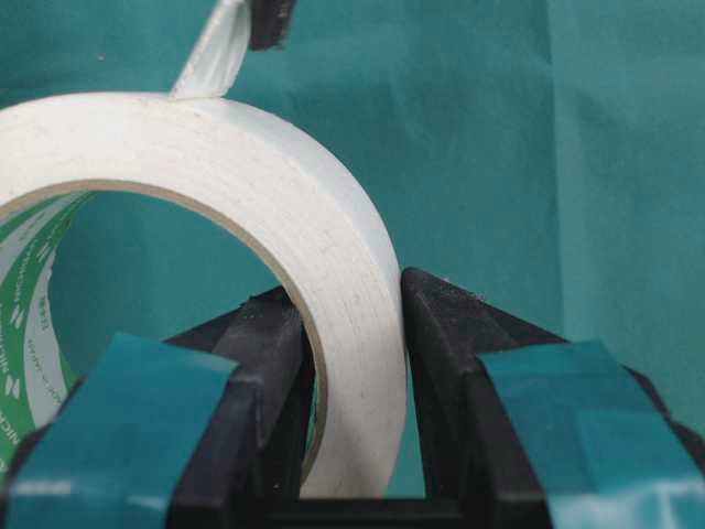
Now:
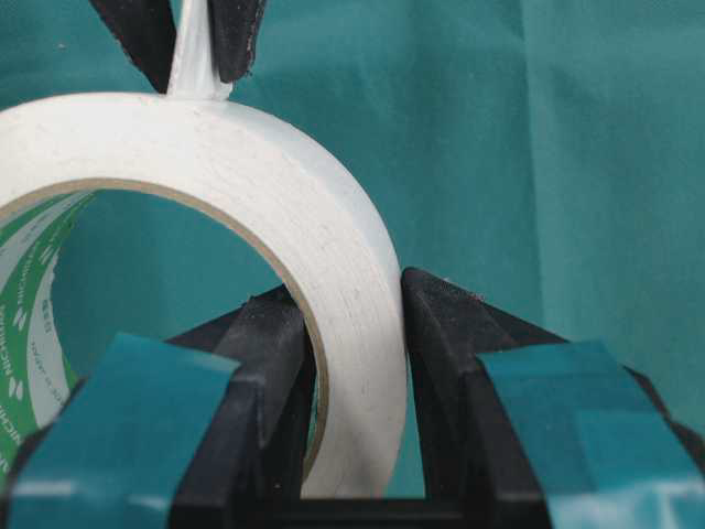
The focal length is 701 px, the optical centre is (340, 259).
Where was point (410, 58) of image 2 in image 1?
[440, 79]
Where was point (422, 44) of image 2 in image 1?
[452, 66]
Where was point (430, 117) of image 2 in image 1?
[458, 136]
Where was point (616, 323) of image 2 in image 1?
[635, 342]
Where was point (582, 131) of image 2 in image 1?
[605, 154]
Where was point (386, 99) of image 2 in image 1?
[415, 118]
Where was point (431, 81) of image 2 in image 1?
[460, 101]
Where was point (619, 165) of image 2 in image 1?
[641, 188]
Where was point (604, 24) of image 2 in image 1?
[629, 52]
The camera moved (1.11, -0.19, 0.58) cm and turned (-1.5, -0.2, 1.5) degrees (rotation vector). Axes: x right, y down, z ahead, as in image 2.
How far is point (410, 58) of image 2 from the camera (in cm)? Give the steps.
In image 1: (440, 79)
Lens distortion: small
With the camera's turn undone = (440, 79) rotated by (1.5, 0.2, -1.5) degrees = (438, 57)
Shift in x = 438 − 410 = 28 px
Pixels from centre = 438 − 340 = 98 px
Depth = (focal length × move right − pixels from centre × move ahead) / shift = (701 × 1.11 − 98 × 0.58) / 28 = (778.11 − 56.84) / 28 = 721.27 / 28 = 25.8 cm
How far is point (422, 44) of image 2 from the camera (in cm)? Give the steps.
In image 1: (452, 66)
Lens distortion: small
With the camera's turn undone = (452, 66) rotated by (1.5, 0.2, -1.5) degrees = (450, 43)
Shift in x = 450 − 422 = 28 px
Pixels from centre = 450 − 340 = 110 px
Depth = (focal length × move right − pixels from centre × move ahead) / shift = (701 × 1.11 − 110 × 0.58) / 28 = (778.11 − 63.8) / 28 = 714.31 / 28 = 25.5 cm
